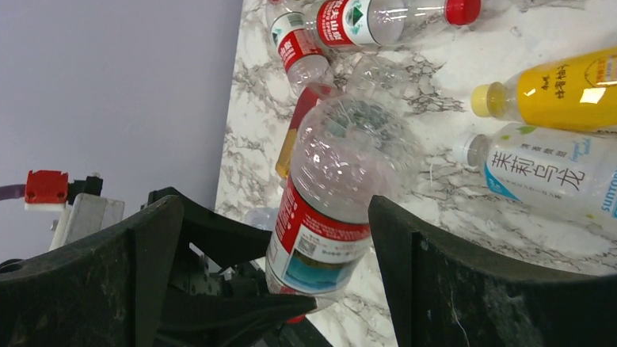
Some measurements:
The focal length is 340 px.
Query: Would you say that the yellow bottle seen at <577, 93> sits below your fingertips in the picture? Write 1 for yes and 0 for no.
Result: 0
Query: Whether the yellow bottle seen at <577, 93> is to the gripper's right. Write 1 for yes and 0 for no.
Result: 1
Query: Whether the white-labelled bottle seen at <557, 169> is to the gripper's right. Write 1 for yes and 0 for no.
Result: 1
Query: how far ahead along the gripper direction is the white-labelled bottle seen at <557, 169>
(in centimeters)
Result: 6.3 cm
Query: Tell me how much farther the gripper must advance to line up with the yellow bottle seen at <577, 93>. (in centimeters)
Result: 10.1 cm
